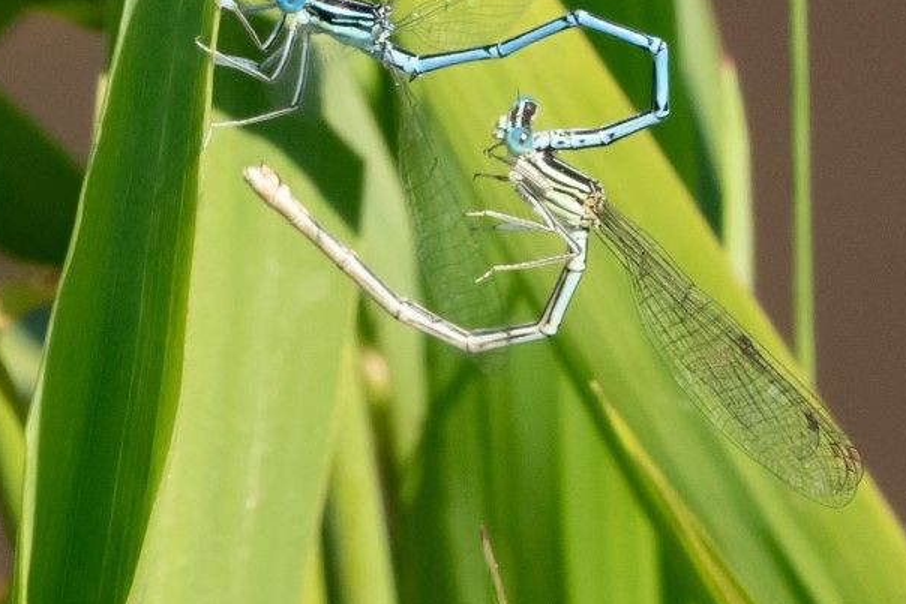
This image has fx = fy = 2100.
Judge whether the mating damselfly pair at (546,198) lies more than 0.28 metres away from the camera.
No
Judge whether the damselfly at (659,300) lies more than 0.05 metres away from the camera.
Yes
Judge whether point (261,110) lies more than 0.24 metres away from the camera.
No
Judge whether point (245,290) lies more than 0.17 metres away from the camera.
No
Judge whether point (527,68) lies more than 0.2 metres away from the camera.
No
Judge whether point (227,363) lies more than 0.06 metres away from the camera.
Yes
